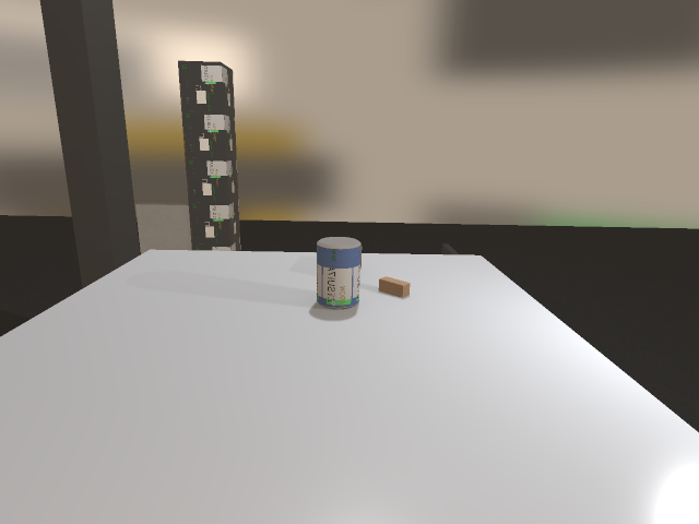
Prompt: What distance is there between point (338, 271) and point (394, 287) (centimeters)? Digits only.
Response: 14

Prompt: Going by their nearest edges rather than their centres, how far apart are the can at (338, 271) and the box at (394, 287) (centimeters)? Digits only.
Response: 6

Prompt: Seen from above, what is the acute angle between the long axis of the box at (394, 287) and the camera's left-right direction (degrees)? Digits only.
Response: 42

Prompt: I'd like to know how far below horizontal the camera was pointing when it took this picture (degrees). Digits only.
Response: 16

